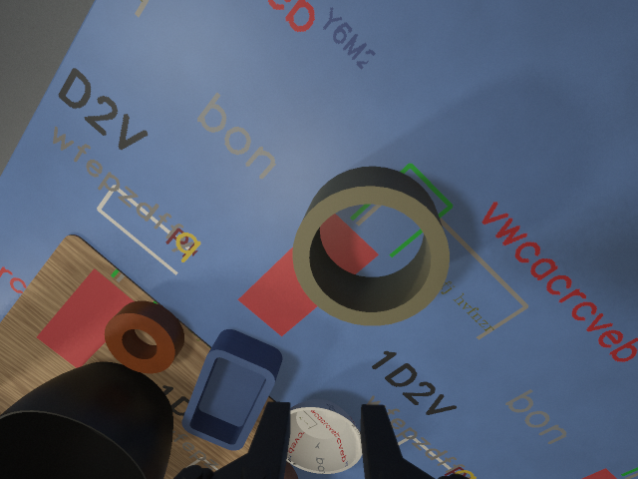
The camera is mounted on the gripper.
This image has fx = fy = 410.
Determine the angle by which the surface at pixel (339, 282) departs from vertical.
0 degrees.
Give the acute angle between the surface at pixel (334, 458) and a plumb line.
31 degrees.
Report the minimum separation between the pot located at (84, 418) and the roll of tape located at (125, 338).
1.2 centimetres.
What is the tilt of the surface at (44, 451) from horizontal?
77 degrees.
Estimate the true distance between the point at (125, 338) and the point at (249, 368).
11.7 centimetres.
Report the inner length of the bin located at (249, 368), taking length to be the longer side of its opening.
9.3 centimetres.
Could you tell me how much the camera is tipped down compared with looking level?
65 degrees.
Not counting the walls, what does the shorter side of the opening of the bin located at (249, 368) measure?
4.5 centimetres.
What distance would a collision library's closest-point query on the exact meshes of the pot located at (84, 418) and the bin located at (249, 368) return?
1.4 centimetres.
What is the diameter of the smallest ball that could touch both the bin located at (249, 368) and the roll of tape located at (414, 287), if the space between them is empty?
8.8 centimetres.
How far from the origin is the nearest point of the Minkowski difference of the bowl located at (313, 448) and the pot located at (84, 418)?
9.5 centimetres.
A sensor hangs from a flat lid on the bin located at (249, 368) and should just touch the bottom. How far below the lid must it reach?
2.0 centimetres.
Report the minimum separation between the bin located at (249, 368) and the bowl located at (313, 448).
1.6 centimetres.
